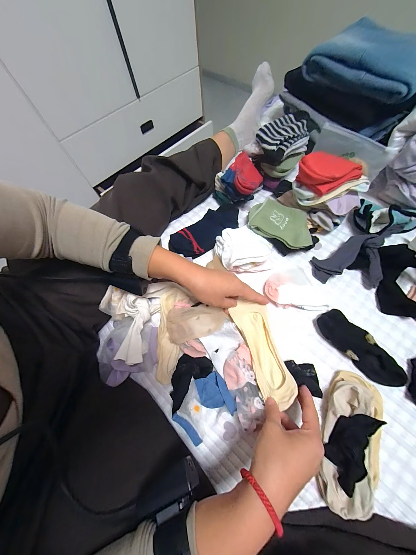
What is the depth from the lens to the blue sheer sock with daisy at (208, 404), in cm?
32.0
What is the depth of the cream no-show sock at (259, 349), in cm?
33.1
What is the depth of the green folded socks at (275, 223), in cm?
41.9
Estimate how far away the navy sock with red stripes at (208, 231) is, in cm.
45.0
